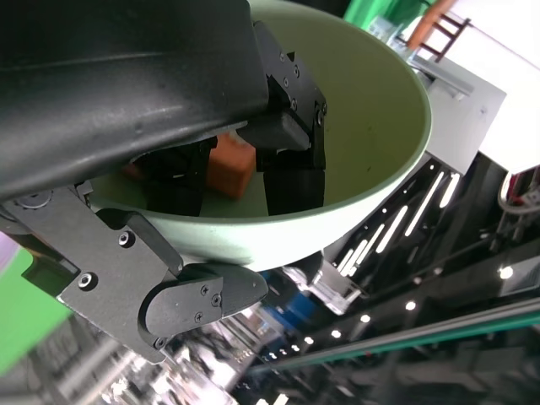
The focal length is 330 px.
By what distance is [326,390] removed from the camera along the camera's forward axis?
5.241m

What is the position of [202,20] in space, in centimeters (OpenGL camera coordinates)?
(-1.7, 4.3, -7.6)

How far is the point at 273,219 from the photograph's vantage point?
0.102 m

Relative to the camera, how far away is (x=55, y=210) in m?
0.070

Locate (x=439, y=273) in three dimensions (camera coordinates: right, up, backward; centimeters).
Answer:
(227.1, -97.5, -455.1)

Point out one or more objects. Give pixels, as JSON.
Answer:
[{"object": "cake", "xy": [229, 165]}]

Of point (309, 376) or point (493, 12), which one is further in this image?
point (309, 376)

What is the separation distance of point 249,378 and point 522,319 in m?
4.492

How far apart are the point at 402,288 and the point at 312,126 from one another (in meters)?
5.498

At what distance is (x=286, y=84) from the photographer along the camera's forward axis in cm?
11.2

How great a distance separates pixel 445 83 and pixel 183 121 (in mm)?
1369

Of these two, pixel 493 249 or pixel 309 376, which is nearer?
pixel 493 249

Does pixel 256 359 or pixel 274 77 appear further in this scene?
pixel 256 359

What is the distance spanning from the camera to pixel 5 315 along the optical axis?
47.5cm

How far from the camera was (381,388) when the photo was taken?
13.876 ft

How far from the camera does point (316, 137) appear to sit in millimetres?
135

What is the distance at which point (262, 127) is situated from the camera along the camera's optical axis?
11.6 centimetres

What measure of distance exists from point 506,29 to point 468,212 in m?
3.519
